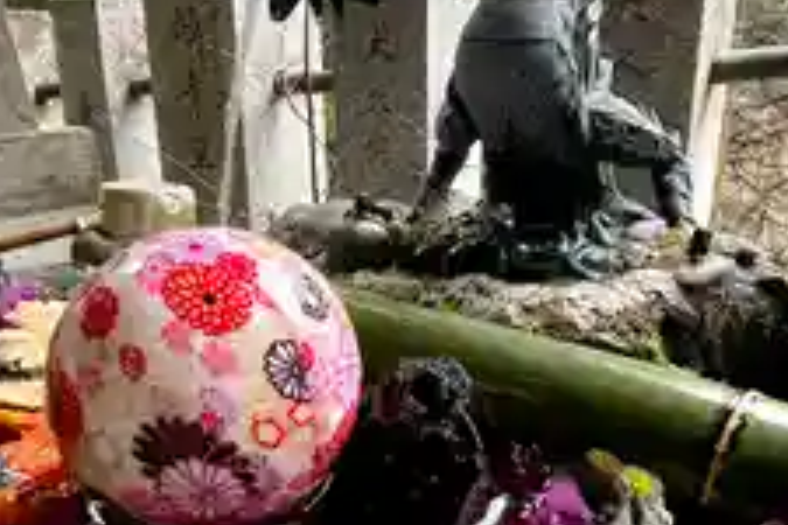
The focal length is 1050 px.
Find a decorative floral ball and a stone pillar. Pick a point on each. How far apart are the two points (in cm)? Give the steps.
Decorative floral ball: pixel (204, 379), depth ≈ 45.4 cm
Stone pillar: pixel (222, 36), depth ≈ 133.9 cm
Gap across the image ≈ 37.6 cm
Depth gap = 133.9 - 45.4 = 88.5 cm
Total distance = √(gap across the image² + depth gap²) = √(37.6² + 88.5²) = 96.2 cm
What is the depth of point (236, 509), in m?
0.47
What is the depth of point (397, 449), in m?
0.50
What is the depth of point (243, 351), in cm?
46.0
